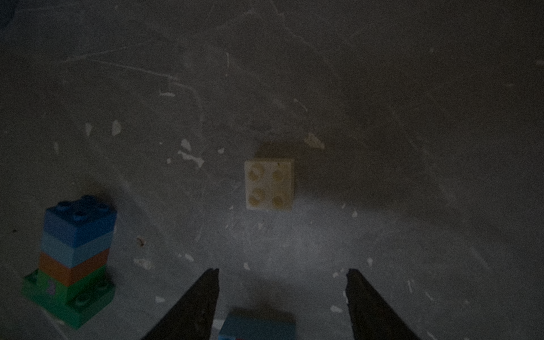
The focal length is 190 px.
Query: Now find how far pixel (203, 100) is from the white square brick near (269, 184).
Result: approximately 8.2 centimeters
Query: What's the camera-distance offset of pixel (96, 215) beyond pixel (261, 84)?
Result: approximately 2.6 centimeters
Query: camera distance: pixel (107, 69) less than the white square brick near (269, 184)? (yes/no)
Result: no
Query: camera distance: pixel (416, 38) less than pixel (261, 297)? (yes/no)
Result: yes
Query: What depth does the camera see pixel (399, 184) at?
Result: approximately 13.5 centimeters
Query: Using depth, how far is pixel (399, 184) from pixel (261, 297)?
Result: approximately 14.3 centimeters
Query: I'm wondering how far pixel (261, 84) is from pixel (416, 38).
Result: approximately 10.2 centimeters
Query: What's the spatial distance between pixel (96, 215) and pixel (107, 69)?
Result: approximately 11.6 centimeters
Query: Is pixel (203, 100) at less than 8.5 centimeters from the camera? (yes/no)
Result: no
